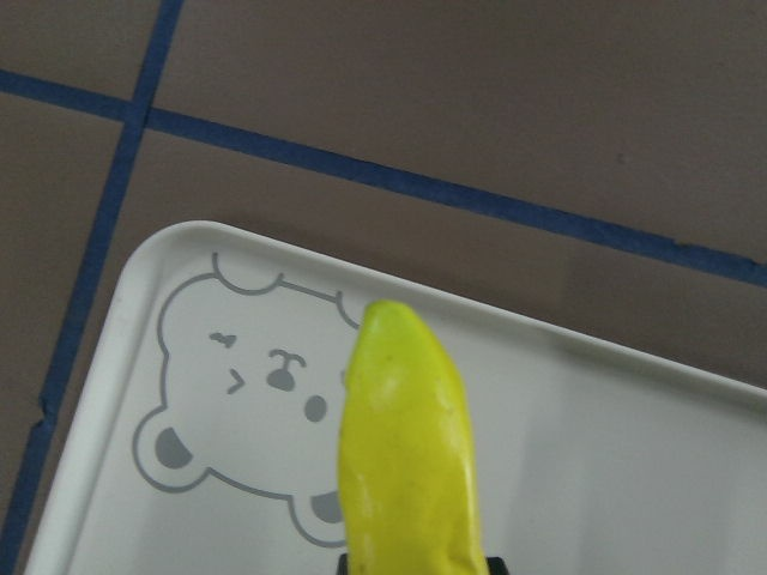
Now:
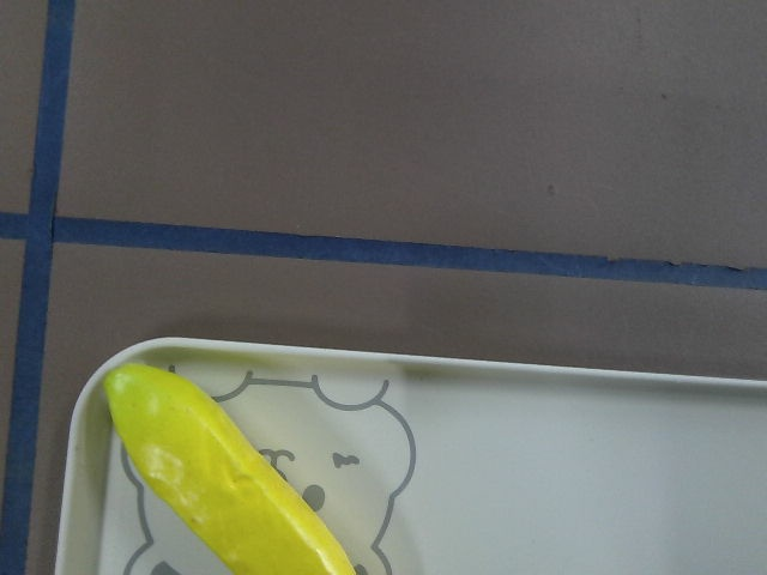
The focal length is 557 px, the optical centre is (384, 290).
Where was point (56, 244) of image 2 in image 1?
[146, 130]
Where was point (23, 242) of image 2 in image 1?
[122, 124]
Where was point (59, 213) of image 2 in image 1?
[154, 105]
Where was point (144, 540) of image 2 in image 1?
[159, 403]
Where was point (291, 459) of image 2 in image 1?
[302, 365]
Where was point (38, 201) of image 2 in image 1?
[141, 92]
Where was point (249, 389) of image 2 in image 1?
[278, 290]
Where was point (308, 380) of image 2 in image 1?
[333, 294]
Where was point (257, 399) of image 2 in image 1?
[283, 301]
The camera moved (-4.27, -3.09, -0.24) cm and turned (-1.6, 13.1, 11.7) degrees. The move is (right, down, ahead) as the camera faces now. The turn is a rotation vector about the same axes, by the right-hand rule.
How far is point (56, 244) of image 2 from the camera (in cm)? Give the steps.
In image 1: (146, 130)
Lens distortion: small
Without the rotation = (146, 130) rotated by (1.6, -13.1, -11.7) degrees = (-62, 162)
Shift in x = -62 - 56 = -118 px
Pixels from centre = -62 - 384 = -446 px
Depth = (focal length * move right - pixels from centre * move ahead) / shift = (557 * (-4.27) - (-446) * (-0.24)) / (-118) = (-2378.39 - 107.04) / (-118) = -2485.43 / (-118) = 21.1 cm
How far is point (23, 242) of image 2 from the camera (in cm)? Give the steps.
In image 1: (122, 124)
Lens distortion: small
Without the rotation = (122, 124) rotated by (1.6, -13.1, -11.7) degrees = (-96, 160)
Shift in x = -96 - 23 = -119 px
Pixels from centre = -96 - 384 = -480 px
Depth = (focal length * move right - pixels from centre * move ahead) / shift = (557 * (-4.27) - (-480) * (-0.24)) / (-119) = (-2378.39 - 115.2) / (-119) = -2493.59 / (-119) = 21.0 cm
